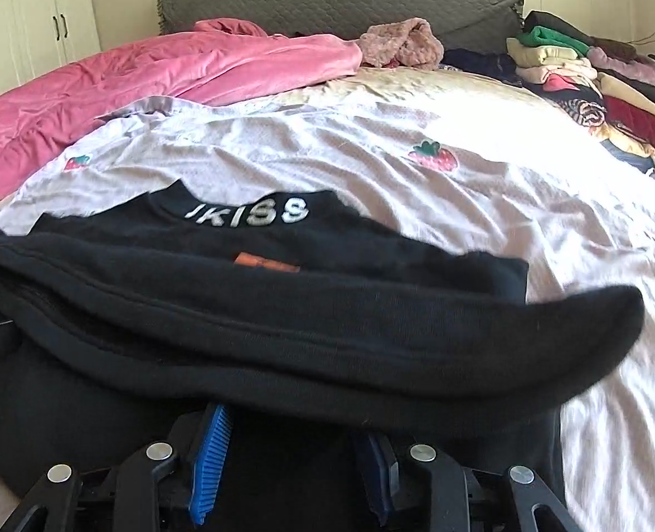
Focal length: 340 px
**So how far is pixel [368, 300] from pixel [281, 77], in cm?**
83.8 centimetres

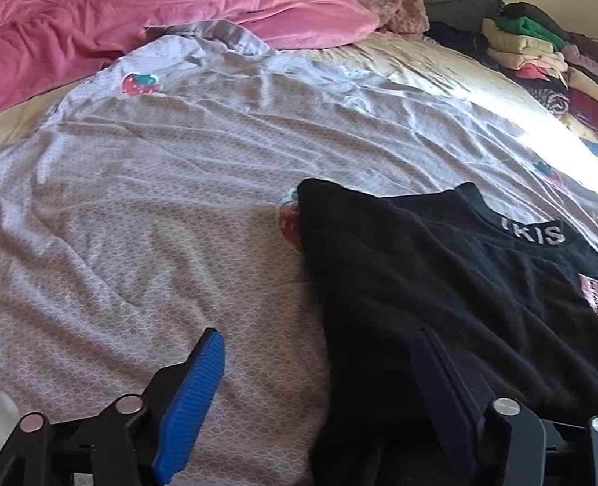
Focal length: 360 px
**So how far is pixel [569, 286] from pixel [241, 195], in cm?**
25.4 centimetres

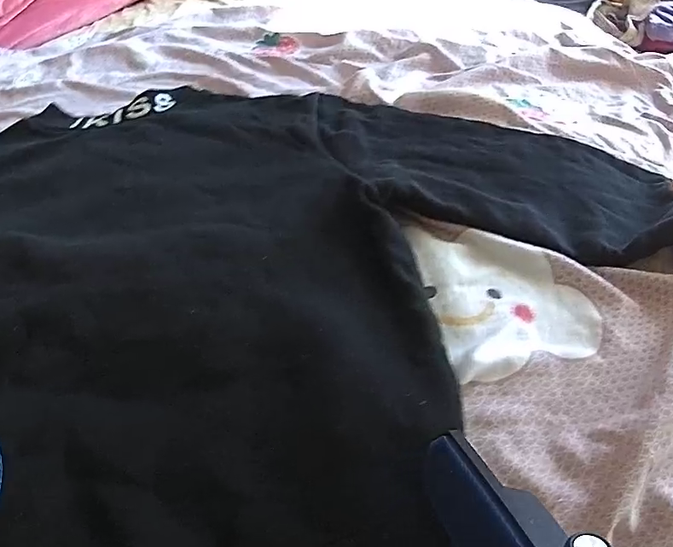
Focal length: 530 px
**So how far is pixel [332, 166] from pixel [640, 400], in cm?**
22.4 centimetres

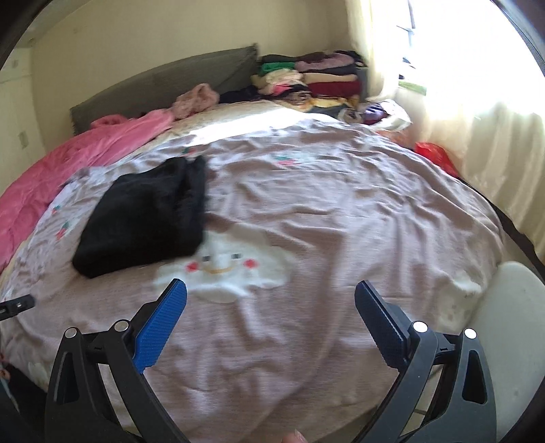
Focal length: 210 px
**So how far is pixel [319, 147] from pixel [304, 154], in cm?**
5.6 centimetres

